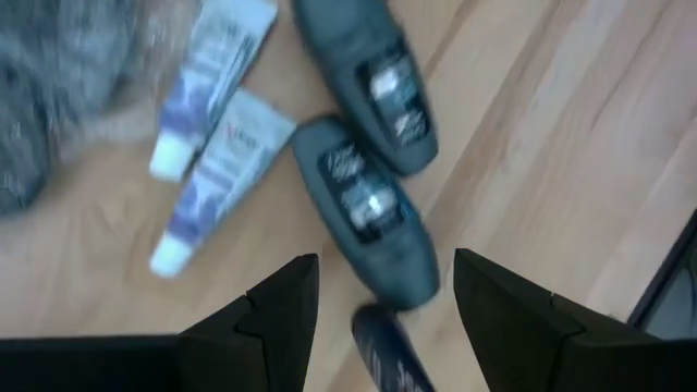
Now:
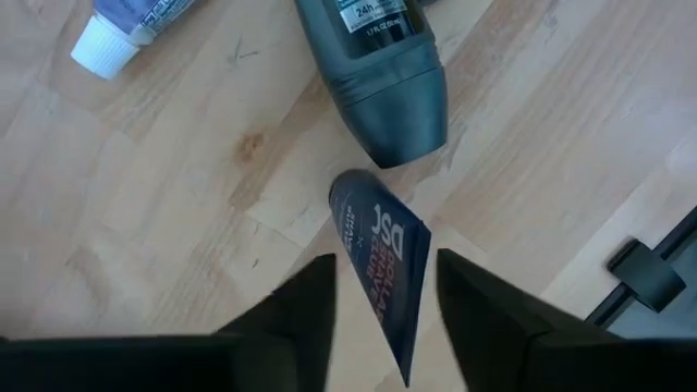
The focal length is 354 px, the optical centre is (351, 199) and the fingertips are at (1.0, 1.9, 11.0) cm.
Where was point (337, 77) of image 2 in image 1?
[354, 259]
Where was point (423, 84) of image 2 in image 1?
[416, 255]
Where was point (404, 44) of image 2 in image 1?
[398, 230]
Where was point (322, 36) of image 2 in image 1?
[340, 230]
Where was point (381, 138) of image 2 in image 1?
[391, 293]
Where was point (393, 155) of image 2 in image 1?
[403, 303]
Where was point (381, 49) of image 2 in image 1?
[383, 236]
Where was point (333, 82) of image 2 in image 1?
[352, 260]
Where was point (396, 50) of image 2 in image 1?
[393, 236]
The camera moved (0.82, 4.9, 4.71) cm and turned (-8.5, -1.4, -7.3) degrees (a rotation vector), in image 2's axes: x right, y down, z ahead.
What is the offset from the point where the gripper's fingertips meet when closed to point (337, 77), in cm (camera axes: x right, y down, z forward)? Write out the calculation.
Same point in image 1: (354, 259)
Lens distortion: small
Corrected for the turn = (354, 259) rotated by (8.5, 1.4, 7.3) degrees = (358, 207)
Shift in y = 207 - 77 = 130 px
Pixels from centre = 207 - 199 = 8 px
Depth = (focal length * move down - pixels from centre * move ahead) / shift = (354 * 4.9 - 8 * 4.71) / 130 = (1734.6 - 37.68) / 130 = 1696.92 / 130 = 13.1 cm
Right of the camera = (x - centre x) * depth / focal length = (337 - 351) * 13.1 / 354 = -0.5 cm
Down from the camera = (y - centre y) * depth / focal length = (77 - 199) * 13.1 / 354 = -4.5 cm
Offset = (right, down, depth) - fingertips = (-0.5, -4.5, 13.1) - (1.0, 1.9, 11.0) = (-1.5, -6.4, 2.1) cm
If I closed now, would that point be between the fingertips? no
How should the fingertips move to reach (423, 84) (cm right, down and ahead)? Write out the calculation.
Same point in image 1: (416, 255)
Lens distortion: small
Corrected for the turn = (416, 255) rotated by (8.5, 1.4, 7.3) degrees = (420, 211)
Shift in y = 211 - 84 = 127 px
Pixels from centre = 211 - 199 = 12 px
Depth = (focal length * move down - pixels from centre * move ahead) / shift = (354 * 4.9 - 12 * 4.71) / 127 = (1734.6 - 56.52) / 127 = 1678.08 / 127 = 13.2 cm
Right of the camera = (x - centre x) * depth / focal length = (423 - 351) * 13.2 / 354 = 2.7 cm
Down from the camera = (y - centre y) * depth / focal length = (84 - 199) * 13.2 / 354 = -4.3 cm
Offset = (right, down, depth) - fingertips = (2.7, -4.3, 13.2) - (1.0, 1.9, 11.0) = (1.7, -6.2, 2.2) cm
If I closed now, would that point be between the fingertips? no
